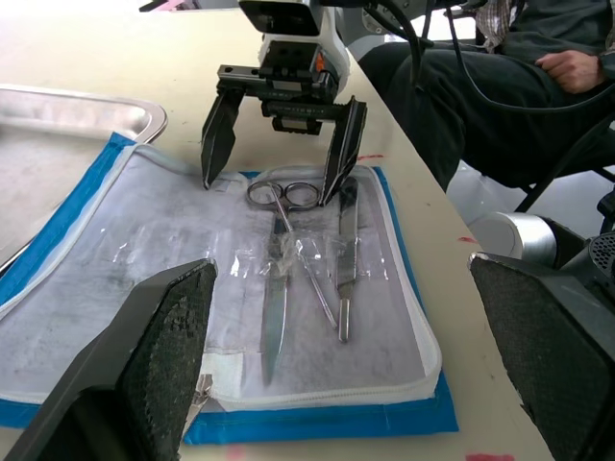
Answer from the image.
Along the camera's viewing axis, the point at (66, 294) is 170 millimetres out.
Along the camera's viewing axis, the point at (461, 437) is 132 millimetres out.
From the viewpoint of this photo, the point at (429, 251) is 204 millimetres away.
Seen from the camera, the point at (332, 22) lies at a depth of 224 millimetres.
